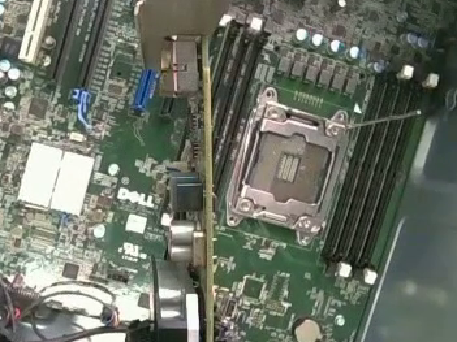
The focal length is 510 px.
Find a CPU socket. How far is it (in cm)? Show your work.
Location: (288, 164)
Edge pixels: (271, 222), (302, 112)
Apparent span = √((302 − 271)² + (222 − 112)²) = 114 px
Physical span ≈ 8.2 cm
Depth = focal length × physical span / apparent span = 510 × 8.2 / 114 = 36.7 cm
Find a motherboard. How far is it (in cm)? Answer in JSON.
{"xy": [326, 60], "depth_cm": 36.7}
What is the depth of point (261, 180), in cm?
36.9
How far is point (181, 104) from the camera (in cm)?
36.1
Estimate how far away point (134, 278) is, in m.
0.37
